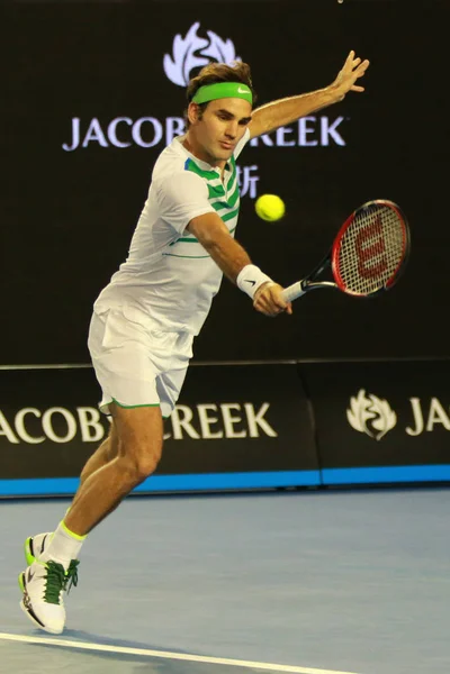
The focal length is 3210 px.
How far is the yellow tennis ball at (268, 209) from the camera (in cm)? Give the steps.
Endpoints: (254, 208), (285, 208)
Real size ≈ 10.1 cm
Size in the image = 285 - 254 = 31 px
Depth = focal length · real size / size in the image = 3210 · 10.1 / 31 = 1045.8 cm
